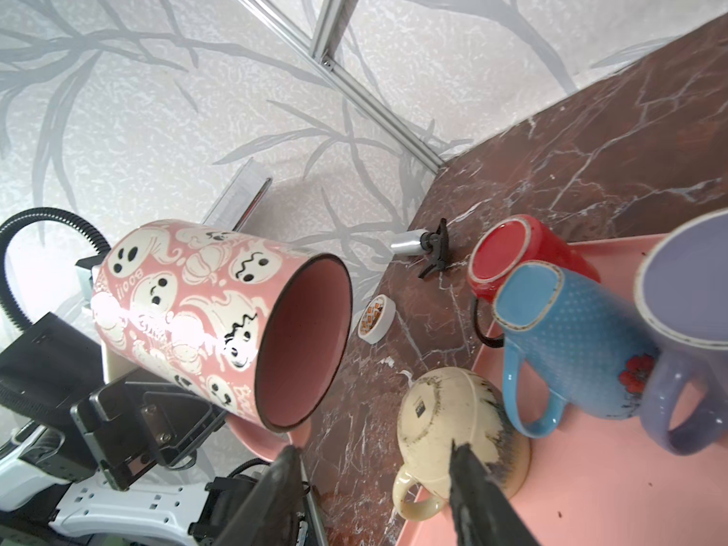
For the TCP to aim directly at the tray at (612, 499), the required in-plane correction is 161 mm right and 132 mm down.
Aligning the claw with the pink mug at (223, 308) in the tool frame takes 61 mm left and 12 mm up.
In the pointing direction, the distance still to close between the jaws and the blue dotted mug at (577, 332) is 102 mm.
